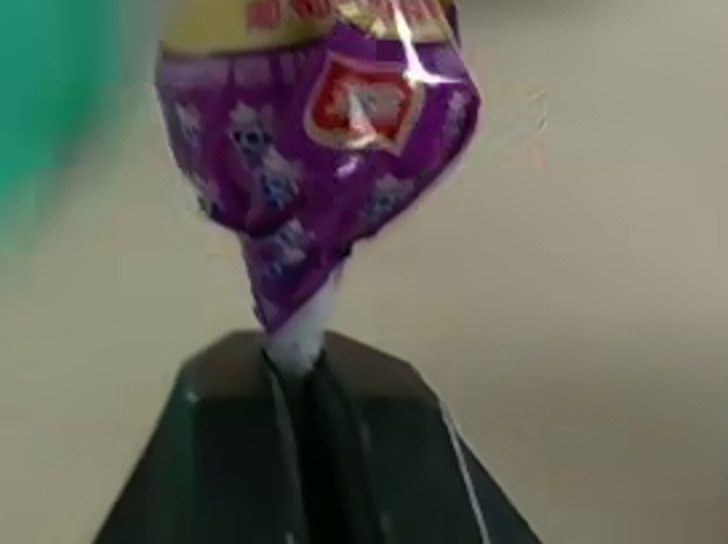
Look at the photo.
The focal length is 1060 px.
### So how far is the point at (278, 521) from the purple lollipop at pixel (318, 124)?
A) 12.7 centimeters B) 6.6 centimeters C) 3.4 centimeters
C

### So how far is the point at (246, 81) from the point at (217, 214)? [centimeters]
1.1 centimeters.

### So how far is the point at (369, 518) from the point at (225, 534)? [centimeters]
1.0 centimeters.

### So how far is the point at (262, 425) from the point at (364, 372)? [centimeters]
1.3 centimeters.

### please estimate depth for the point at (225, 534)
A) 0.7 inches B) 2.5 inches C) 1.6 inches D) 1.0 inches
B

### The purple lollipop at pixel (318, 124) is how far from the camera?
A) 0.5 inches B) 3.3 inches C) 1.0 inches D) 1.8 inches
B

